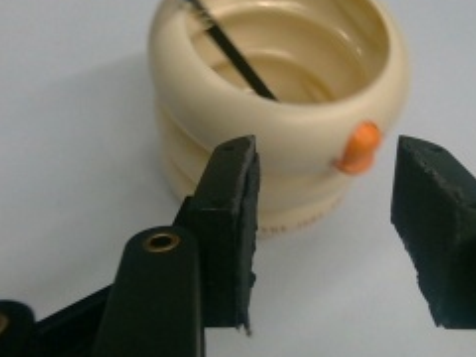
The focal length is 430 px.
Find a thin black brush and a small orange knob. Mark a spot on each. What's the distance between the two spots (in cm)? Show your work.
Thin black brush: pixel (197, 0), depth ≈ 16.0 cm
Small orange knob: pixel (359, 145), depth ≈ 14.7 cm
Gap in the image plane ≈ 7.9 cm
Depth gap = 16.0 − 14.7 = 1.3 cm
Total distance = √(gap in the image plane² + depth gap²) = √(7.9² + 1.3²) = 8.0 cm
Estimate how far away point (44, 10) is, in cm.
26.4
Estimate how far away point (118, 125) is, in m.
0.234
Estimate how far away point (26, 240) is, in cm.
19.5
